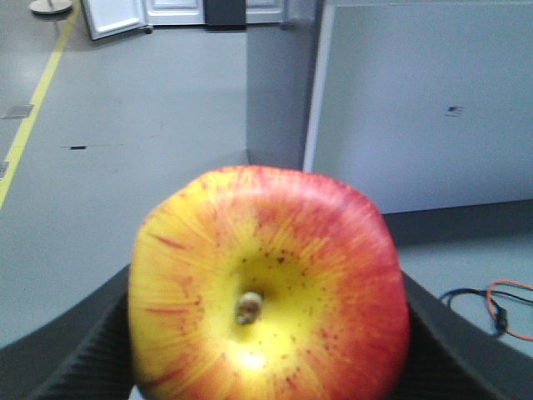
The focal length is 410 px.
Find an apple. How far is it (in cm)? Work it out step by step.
Location: (267, 295)
Edge pixels: (129, 282), (402, 282)
Size in pixels = 402 - 129 = 273 px
Actual size ≈ 6.2 cm
Distance from the camera = focal length · actual size / size in pixels = 410 · 6.2 / 273 = 9.3 cm
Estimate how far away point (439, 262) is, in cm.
143.3
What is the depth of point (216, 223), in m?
0.09
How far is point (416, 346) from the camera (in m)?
0.09
